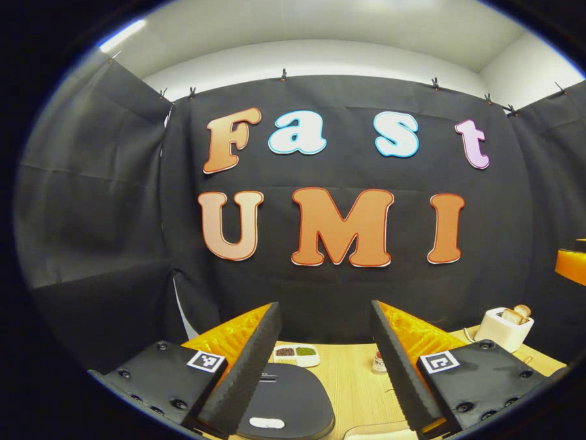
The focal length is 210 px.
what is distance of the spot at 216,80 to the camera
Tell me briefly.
Depth: 92.3cm.
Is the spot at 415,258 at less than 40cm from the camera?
no
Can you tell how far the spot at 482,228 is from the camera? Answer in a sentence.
The depth is 56.0cm.
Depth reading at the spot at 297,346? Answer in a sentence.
It's 67.7cm away.
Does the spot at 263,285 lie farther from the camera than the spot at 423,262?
yes
